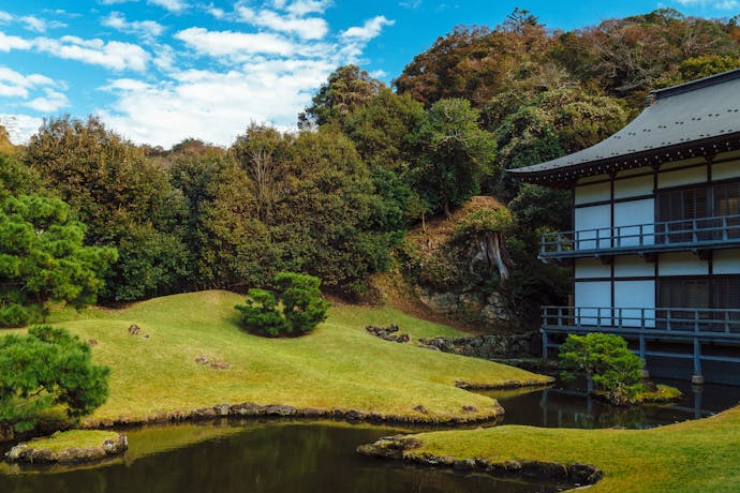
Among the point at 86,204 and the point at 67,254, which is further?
the point at 86,204

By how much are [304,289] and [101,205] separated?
1320cm

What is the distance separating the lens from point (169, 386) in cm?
1965

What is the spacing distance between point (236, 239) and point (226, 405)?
1668 cm

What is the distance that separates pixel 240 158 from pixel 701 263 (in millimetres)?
26815

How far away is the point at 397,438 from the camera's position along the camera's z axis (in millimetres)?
14129

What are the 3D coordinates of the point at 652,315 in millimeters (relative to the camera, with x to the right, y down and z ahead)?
(12488, 3057, 25502)

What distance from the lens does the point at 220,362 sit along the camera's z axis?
21.7 m

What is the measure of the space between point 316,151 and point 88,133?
1331cm

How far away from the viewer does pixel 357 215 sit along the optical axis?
3657 centimetres

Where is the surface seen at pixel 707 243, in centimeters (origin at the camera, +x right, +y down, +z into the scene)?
(1324, -10, 2265)

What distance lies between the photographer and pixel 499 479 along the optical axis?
1176 centimetres

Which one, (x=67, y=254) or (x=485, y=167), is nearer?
(x=67, y=254)

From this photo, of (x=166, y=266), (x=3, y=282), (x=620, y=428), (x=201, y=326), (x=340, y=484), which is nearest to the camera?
(x=340, y=484)

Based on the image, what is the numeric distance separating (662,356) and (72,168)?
30.7 m

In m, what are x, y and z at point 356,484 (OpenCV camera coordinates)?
(-0.27, 4.89, 11.86)

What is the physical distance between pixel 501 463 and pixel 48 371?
1095 cm

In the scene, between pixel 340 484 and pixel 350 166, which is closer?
pixel 340 484

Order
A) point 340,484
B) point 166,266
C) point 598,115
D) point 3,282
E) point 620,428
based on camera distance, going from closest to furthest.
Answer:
point 340,484, point 620,428, point 3,282, point 166,266, point 598,115

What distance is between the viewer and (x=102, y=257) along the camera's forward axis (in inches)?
965

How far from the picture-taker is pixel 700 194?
955 inches

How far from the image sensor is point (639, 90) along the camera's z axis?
4862 cm

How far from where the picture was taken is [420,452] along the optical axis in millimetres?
13256
